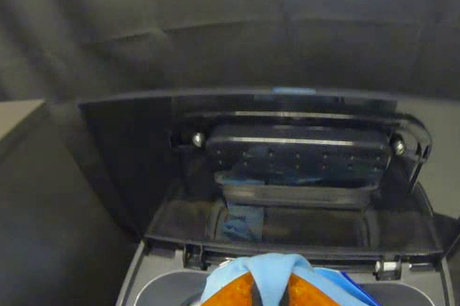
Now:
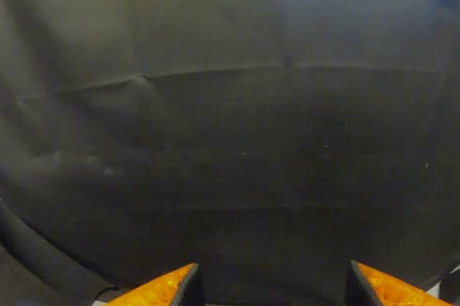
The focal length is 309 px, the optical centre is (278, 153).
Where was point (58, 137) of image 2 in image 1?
[83, 85]
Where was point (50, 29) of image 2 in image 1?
out of view
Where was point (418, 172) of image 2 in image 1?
hidden
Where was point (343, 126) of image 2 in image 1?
[333, 71]
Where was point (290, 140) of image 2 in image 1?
[287, 83]
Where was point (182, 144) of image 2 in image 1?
[193, 88]
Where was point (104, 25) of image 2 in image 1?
out of view
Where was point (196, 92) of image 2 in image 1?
[207, 42]
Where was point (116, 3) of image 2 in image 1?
out of view
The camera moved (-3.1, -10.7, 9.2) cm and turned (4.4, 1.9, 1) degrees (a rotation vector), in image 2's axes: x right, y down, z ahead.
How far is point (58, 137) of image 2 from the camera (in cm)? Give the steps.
Match in image 1: (83, 85)
Lens distortion: too large to triangulate
Depth: about 61.0 cm
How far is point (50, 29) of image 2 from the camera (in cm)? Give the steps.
Match in image 1: out of view, so can't triangulate
Depth: about 48.3 cm
